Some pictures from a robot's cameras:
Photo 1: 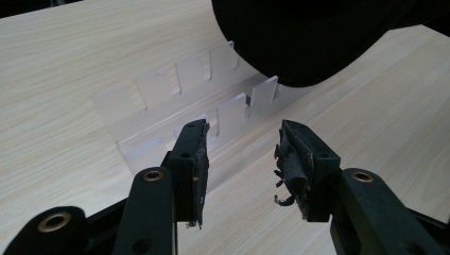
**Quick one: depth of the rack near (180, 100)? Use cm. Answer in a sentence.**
From where the picture was taken, the rack near (180, 100) is about 25.7cm away.

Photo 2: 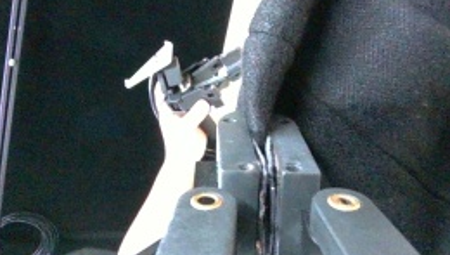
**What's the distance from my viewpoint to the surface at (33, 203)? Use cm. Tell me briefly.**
The surface at (33, 203) lies at roughly 135.4cm from the camera.

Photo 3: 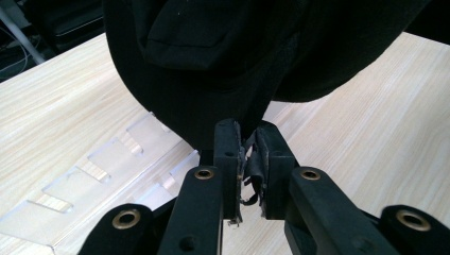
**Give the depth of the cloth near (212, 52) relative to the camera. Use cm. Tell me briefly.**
Measured from the camera, the cloth near (212, 52) is 13.9cm away.

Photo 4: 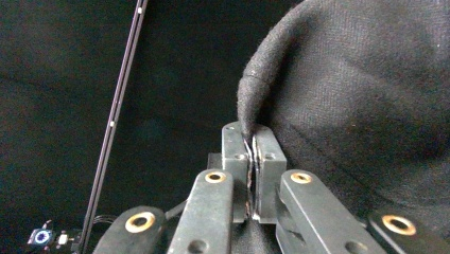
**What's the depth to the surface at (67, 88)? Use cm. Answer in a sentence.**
In this image, the depth of the surface at (67, 88) is roughly 104.6cm.

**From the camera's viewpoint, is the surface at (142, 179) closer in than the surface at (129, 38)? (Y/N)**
N

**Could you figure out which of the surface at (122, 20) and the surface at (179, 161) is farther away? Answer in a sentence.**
Ranking the surface at (122, 20) and the surface at (179, 161) by depth, the farther comes out as the surface at (179, 161).

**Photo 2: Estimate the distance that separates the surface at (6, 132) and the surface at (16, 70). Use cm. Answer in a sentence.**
Going straight from the surface at (6, 132) to the surface at (16, 70) covers 20.7cm.

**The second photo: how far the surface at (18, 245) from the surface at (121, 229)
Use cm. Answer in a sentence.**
As the crow flies, the surface at (18, 245) to the surface at (121, 229) is 37.6cm.

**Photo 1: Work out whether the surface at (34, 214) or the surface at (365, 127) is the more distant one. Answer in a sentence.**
Between the surface at (34, 214) and the surface at (365, 127), the object deeper in the scene is the surface at (365, 127).

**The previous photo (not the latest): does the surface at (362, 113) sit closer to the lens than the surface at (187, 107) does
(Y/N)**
N

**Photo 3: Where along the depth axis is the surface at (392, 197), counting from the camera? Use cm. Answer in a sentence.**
In camera coordinates, the surface at (392, 197) has a depth of 23.0cm.

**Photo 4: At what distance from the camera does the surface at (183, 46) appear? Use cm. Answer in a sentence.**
The camera sees the surface at (183, 46) at a depth of 116.4cm.

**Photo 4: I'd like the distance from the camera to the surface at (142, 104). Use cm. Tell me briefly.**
The surface at (142, 104) is at a depth of 117.1cm.

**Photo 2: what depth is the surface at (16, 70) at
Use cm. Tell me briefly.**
The camera is separated from the surface at (16, 70) by 116.0cm.

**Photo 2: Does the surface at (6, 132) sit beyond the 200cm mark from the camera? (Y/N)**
N

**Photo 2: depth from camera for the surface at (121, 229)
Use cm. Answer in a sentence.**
The distance between the camera and the surface at (121, 229) comes out to 151.4cm.

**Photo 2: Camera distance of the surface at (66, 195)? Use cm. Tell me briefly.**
The surface at (66, 195) lies at roughly 138.9cm from the camera.

